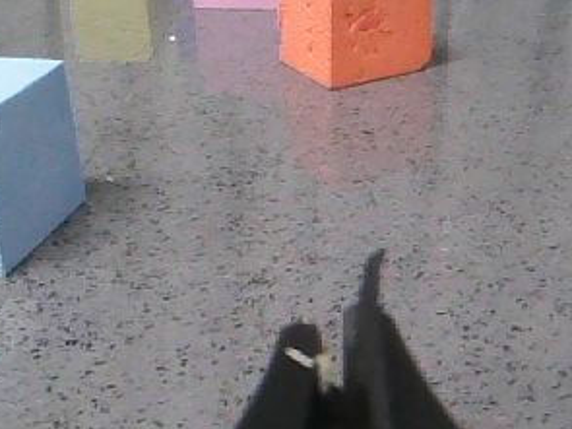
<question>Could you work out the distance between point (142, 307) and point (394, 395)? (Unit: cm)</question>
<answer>23.2 centimeters.</answer>
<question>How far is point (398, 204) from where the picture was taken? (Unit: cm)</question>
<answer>37.1 centimeters.</answer>
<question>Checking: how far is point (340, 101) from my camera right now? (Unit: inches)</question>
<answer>18.7 inches.</answer>
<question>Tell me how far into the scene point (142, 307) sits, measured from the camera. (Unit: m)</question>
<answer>0.318 meters.</answer>
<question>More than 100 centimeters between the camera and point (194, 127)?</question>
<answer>No.</answer>
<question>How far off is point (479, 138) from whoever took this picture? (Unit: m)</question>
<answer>0.424 meters.</answer>
